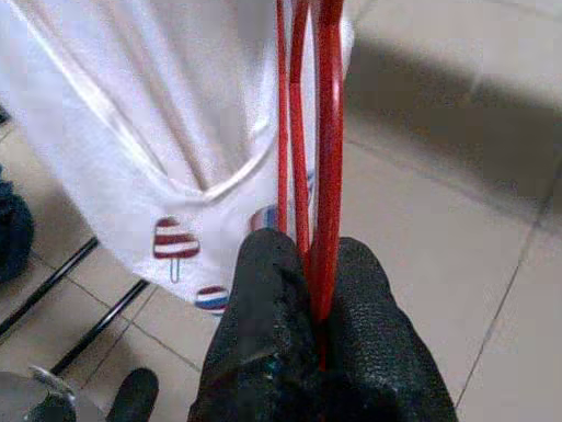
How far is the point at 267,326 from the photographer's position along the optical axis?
60 mm

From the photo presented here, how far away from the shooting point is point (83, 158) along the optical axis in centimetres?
25.0

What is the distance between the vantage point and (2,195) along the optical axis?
90.0 cm

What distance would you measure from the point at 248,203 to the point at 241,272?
0.707 feet

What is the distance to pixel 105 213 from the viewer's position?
0.933 ft

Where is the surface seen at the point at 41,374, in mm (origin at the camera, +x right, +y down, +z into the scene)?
(-287, 195, 513)

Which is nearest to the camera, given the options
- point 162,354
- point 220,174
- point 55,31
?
point 55,31

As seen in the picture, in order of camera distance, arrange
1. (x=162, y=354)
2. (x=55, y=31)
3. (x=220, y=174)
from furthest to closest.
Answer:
(x=162, y=354), (x=220, y=174), (x=55, y=31)

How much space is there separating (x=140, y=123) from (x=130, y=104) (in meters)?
0.012

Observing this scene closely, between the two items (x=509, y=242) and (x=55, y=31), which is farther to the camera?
(x=509, y=242)

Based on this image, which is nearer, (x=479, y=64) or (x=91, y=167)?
(x=91, y=167)

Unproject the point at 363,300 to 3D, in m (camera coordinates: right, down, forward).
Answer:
(0.012, 0.014, 0.067)

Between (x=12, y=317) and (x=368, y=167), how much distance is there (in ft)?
2.421

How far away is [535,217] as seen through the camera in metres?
0.844

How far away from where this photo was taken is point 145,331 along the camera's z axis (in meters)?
0.759

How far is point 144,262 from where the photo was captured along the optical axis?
1.070ft

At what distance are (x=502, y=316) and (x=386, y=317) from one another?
80.6cm

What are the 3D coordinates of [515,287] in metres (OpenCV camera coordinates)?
(0.415, 0.137, 0.785)

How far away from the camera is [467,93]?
3.174 feet

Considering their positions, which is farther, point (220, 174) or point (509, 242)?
point (509, 242)

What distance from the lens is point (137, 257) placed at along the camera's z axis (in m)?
0.321

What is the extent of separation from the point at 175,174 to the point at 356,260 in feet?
0.687

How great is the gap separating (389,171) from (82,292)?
634mm
